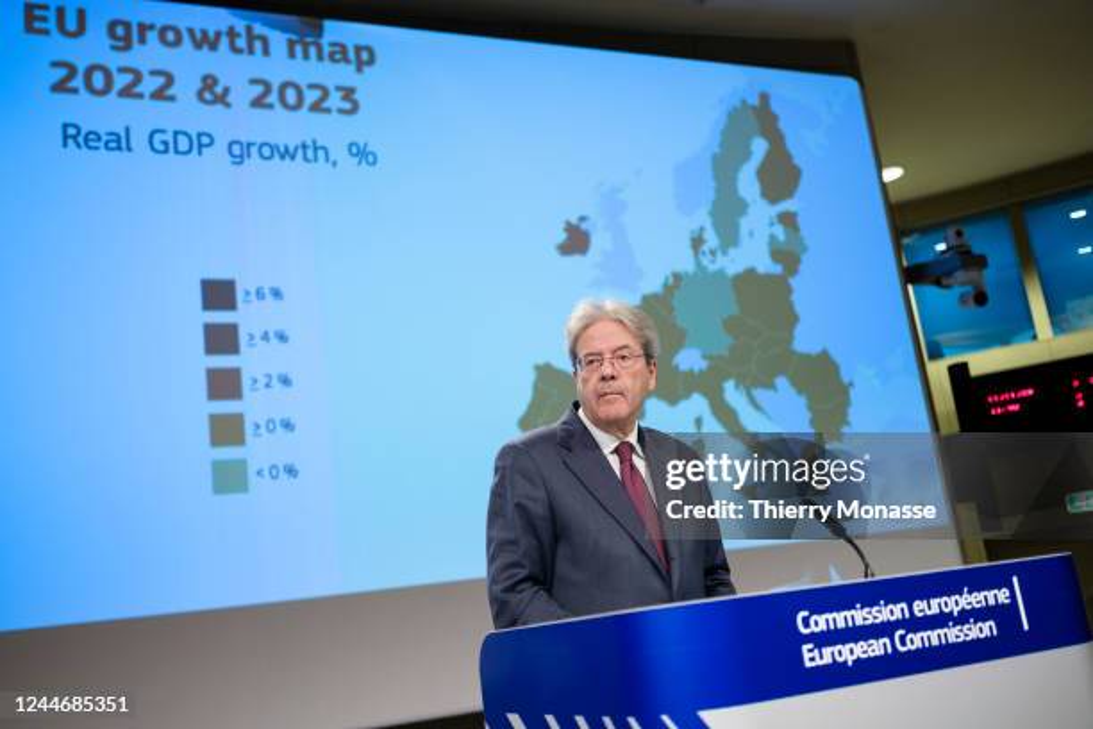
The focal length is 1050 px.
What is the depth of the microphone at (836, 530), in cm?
127.1
